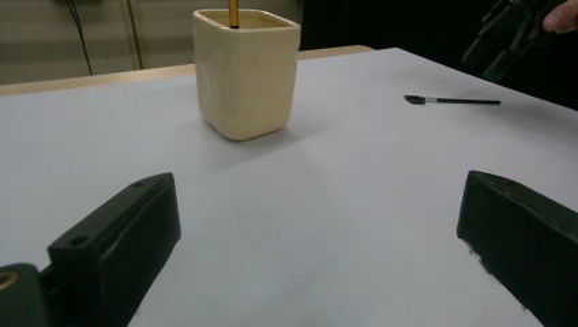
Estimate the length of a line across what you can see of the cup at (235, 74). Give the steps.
Actual span ≈ 9.7 cm
Endpoints: (196, 74), (295, 74)
Apparent span = 295 - 196 = 99 px
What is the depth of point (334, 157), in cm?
30.2
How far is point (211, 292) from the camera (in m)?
0.175
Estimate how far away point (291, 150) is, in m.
0.305
